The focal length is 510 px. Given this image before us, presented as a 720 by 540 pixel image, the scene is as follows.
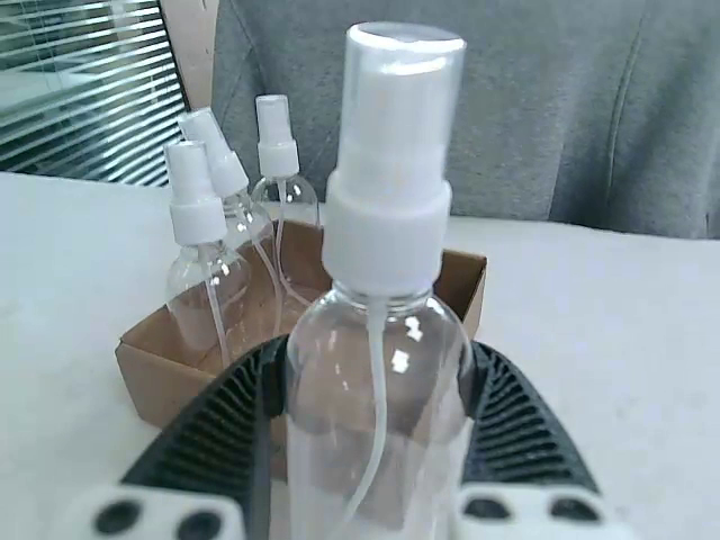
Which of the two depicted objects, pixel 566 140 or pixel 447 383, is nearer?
pixel 447 383

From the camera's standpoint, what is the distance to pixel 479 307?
1.100 ft

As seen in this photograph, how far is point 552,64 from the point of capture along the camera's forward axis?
41.8 cm

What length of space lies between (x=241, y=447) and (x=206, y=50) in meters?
1.38

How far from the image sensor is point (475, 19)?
403 millimetres

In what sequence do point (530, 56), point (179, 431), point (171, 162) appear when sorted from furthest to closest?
1. point (530, 56)
2. point (171, 162)
3. point (179, 431)

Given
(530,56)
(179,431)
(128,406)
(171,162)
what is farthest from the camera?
(530,56)

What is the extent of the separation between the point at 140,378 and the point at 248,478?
193 millimetres

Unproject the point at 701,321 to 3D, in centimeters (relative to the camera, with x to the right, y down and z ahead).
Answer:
(22.1, 3.4, 33.8)

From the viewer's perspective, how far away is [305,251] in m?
0.34

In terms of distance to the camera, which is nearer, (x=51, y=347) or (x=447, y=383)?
(x=447, y=383)

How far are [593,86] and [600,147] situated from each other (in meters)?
0.07

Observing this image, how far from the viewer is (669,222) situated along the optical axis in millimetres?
474

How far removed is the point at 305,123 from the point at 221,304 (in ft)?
1.03

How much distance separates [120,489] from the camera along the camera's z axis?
0.253ft

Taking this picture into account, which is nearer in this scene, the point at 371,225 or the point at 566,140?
the point at 371,225

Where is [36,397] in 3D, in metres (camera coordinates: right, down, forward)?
(-0.196, 0.075, 0.299)

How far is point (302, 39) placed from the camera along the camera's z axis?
0.46 metres

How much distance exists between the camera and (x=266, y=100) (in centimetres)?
27.2

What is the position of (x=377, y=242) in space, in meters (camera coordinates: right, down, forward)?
(0.002, -0.005, 0.097)

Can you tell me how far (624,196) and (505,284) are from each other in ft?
0.67

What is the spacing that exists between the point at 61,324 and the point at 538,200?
40.9 cm

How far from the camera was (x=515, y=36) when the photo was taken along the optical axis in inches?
16.05
